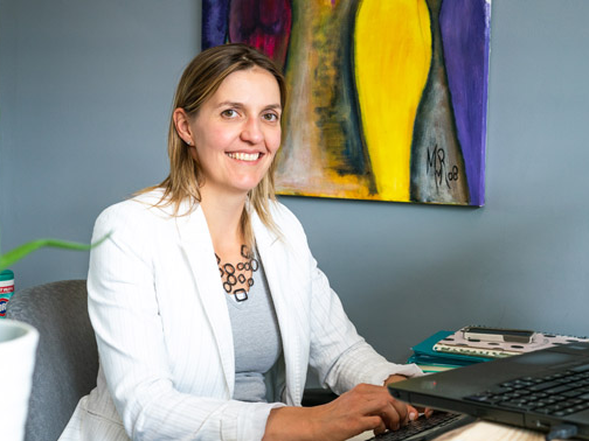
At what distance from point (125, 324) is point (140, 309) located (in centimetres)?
4

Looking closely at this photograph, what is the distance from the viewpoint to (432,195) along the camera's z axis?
6.96ft

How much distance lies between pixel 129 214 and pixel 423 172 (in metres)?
1.04

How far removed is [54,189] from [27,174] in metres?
0.16

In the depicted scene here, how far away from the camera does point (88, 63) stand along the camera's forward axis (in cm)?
283

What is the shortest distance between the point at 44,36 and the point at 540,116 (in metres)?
2.01

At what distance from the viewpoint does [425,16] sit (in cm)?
209

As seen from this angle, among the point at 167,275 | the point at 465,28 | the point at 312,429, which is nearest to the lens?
the point at 312,429

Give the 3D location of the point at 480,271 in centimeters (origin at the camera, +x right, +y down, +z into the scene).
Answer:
(55, 15, 207)

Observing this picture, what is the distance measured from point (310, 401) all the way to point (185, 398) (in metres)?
0.43

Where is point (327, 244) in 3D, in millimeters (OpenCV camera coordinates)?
(111, 80, 2357)

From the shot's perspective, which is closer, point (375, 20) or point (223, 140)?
point (223, 140)

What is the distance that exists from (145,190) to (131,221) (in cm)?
17

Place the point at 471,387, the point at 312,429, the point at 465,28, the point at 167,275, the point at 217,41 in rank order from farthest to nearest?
1. the point at 217,41
2. the point at 465,28
3. the point at 167,275
4. the point at 312,429
5. the point at 471,387

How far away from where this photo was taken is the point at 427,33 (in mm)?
2095

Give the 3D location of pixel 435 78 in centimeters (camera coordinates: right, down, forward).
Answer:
(42, -42, 208)

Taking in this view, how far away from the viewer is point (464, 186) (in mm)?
2060

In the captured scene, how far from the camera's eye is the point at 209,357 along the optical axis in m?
1.40

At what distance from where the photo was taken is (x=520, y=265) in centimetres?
201

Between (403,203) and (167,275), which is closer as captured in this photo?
(167,275)

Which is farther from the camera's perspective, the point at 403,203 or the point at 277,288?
the point at 403,203

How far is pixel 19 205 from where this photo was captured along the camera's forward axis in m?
3.02

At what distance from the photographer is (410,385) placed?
773mm
